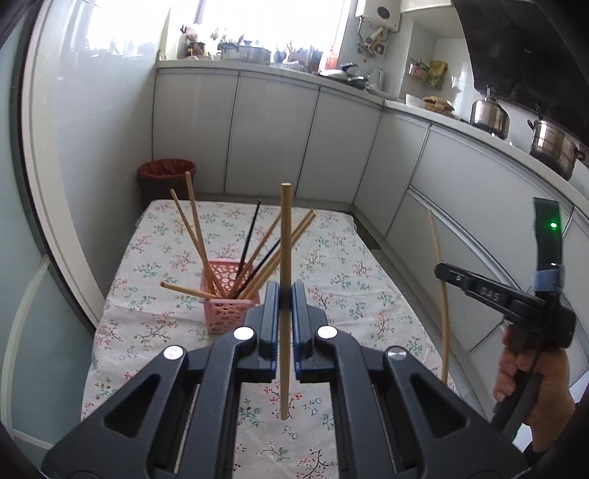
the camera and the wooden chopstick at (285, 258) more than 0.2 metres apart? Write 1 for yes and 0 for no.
0
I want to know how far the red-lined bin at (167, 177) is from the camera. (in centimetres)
75.9 centimetres
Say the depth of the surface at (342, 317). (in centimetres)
39.0 centimetres
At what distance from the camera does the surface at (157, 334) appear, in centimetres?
28.4 centimetres
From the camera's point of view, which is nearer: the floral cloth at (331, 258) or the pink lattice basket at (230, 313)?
the pink lattice basket
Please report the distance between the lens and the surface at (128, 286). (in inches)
13.1 inches
